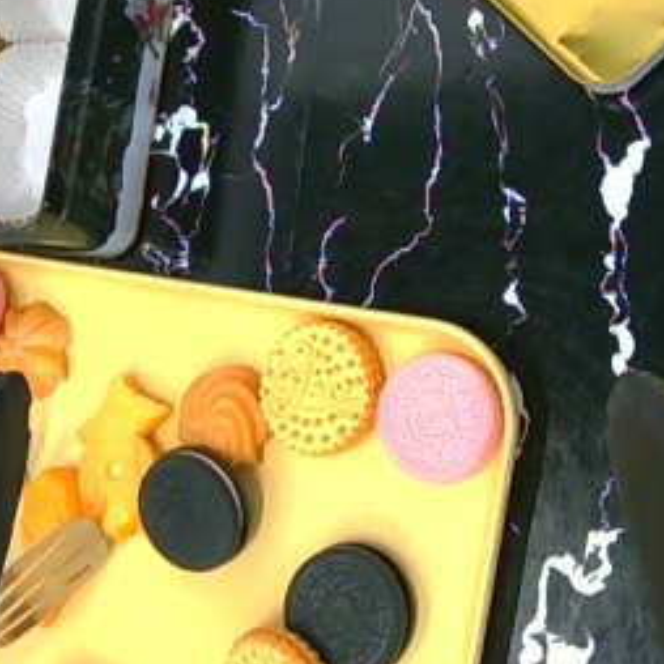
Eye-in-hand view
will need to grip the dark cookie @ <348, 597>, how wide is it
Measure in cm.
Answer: roughly 4.4 centimeters
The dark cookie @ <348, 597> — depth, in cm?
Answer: roughly 34.6 centimeters
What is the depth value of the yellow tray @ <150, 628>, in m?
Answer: roughly 0.398 meters
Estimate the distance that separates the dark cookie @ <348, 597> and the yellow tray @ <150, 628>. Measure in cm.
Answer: roughly 9.7 centimeters
